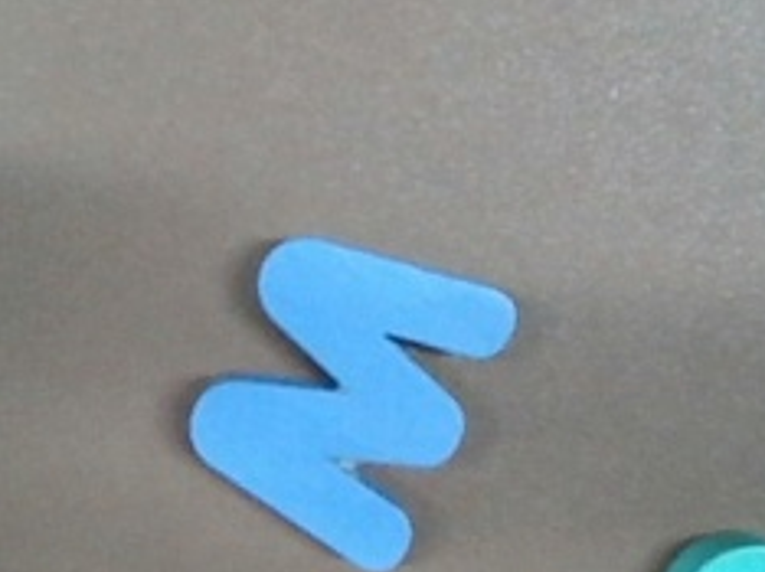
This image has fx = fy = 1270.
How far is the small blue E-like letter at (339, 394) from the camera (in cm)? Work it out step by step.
True size ≈ 3.4 cm
Edge pixels: (282, 514), (405, 261)
Apparent size = sqrt((405 - 282)^2 + (514 - 261)^2) = 281 px
Depth = focal length * true size / apparent size = 1270 * 3.4 / 281 = 15.4 cm
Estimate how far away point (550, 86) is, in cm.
16.3
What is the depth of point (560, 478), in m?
0.167
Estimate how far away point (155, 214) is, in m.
0.159
